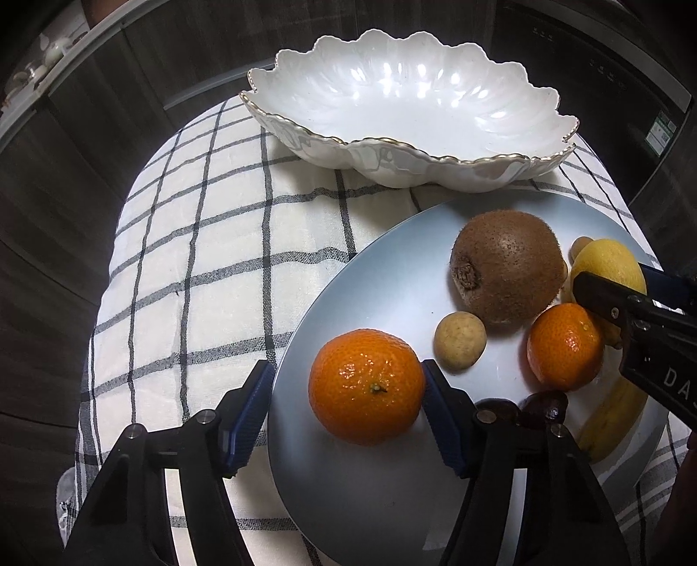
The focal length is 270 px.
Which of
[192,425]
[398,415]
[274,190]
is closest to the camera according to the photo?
[192,425]

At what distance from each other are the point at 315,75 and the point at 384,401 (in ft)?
1.01

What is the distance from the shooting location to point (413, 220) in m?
0.14

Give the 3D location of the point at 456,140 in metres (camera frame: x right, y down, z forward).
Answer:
(0.098, -0.136, 0.192)

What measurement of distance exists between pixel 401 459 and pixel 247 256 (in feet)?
0.50

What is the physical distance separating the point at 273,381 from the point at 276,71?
0.890 feet

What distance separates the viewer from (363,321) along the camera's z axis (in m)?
0.13

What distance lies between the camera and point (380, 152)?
111 mm

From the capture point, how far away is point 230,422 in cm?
6.9

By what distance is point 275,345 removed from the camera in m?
0.14

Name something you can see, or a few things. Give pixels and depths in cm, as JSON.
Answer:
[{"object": "pale blue plate", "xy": [384, 278], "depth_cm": 13.6}, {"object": "tangerine", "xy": [366, 385], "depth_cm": 8.7}]

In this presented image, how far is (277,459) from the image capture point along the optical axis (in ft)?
0.32

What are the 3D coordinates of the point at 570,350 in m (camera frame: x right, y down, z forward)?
(0.100, 0.024, 0.086)

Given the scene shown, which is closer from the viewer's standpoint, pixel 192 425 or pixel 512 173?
pixel 192 425

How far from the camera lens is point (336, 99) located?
0.23 m

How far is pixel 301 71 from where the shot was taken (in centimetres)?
20.6

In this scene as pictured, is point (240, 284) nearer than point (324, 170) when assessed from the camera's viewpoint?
Yes

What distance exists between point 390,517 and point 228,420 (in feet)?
0.30
